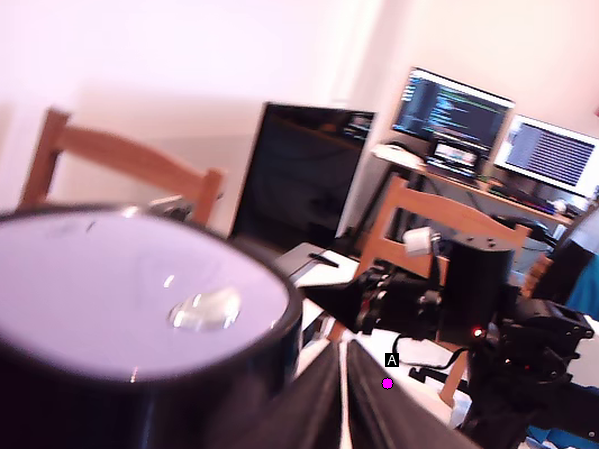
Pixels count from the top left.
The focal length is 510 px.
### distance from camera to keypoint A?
102mm.

